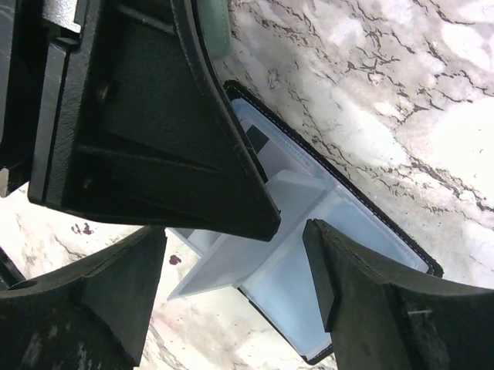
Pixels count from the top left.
(1) pointing line of jaws within 3 centimetres of the green wallet
Yes or no?
Solution: No
(2) Would the green wallet remain out ahead of the end effector after it moves 15 centimetres forward? Yes or no?
Solution: No
(3) how far left or right do the fingers have to go to be in line with the card holder at pixel column 270, row 271
Use cm.
Solution: Right: 1.9 centimetres
